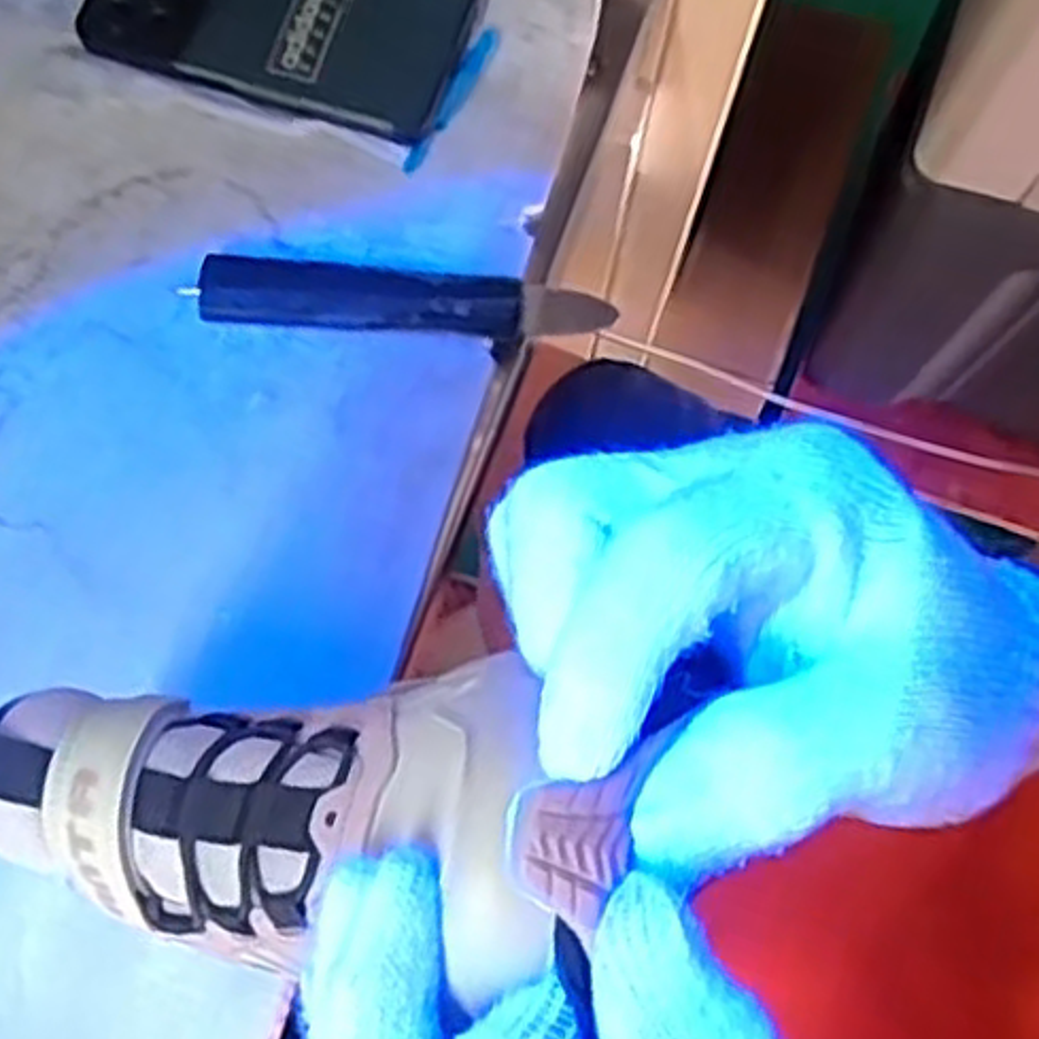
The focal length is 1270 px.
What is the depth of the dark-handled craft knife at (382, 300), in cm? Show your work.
Edges: (197, 286), (617, 319)
Physical size across the view ≈ 17.2 cm
Apparent size = √((617 - 197)² + (319 - 286)²) = 421 px
Distance from the camera = focal length × physical size / apparent size = 1270 × 17.2 / 421 = 51.9 cm
